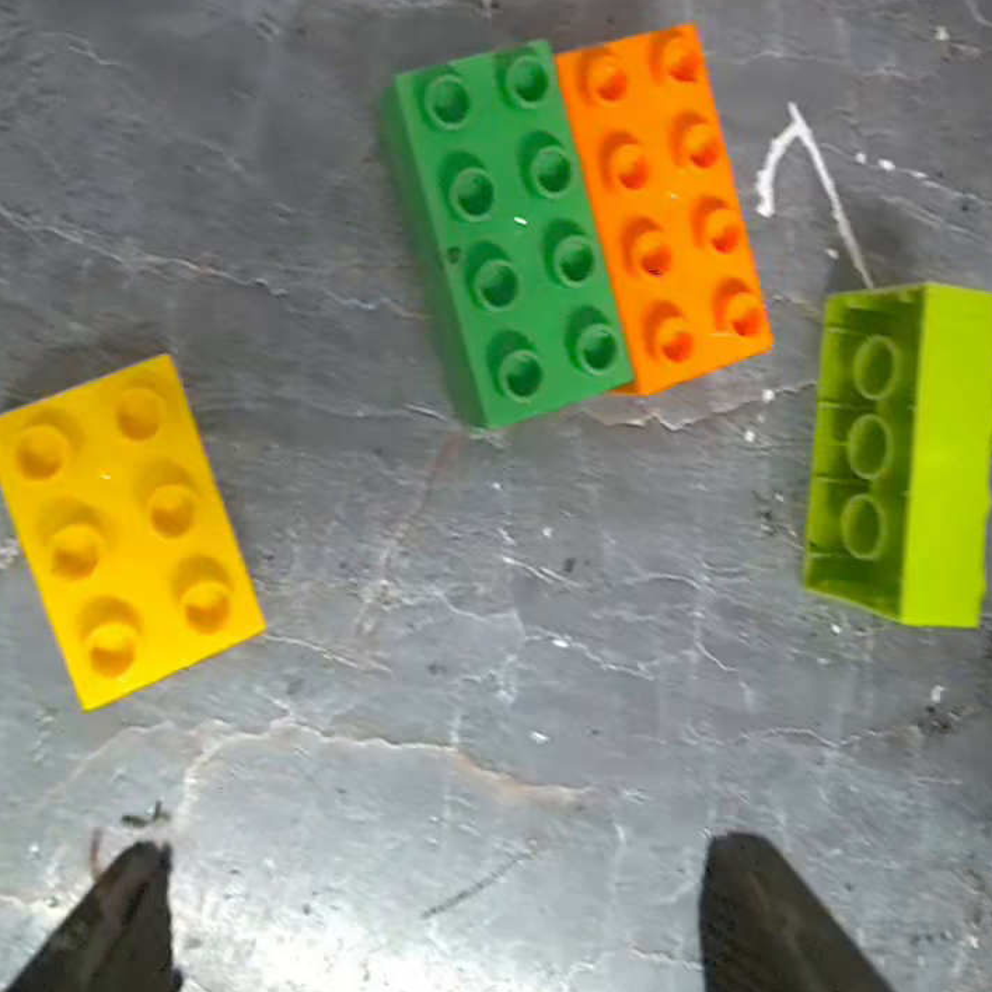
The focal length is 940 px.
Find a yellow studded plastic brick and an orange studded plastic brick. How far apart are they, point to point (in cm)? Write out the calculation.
Yellow studded plastic brick: at (124, 531), depth ≈ 15.8 cm
Orange studded plastic brick: at (669, 205), depth ≈ 18.5 cm
Offset in the image plane ≈ 11.2 cm
Depth offset = 18.5 − 15.8 = 2.7 cm
Straight-line distance = √(offset in the image plane² + depth offset²) = √(11.2² + 2.7²) = 11.5 cm
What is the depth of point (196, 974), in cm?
17.9
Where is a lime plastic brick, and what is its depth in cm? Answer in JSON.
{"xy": [908, 454], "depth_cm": 18.9}
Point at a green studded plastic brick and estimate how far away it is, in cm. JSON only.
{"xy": [506, 234], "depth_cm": 17.6}
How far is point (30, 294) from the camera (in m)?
0.172
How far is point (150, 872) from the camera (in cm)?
9.2
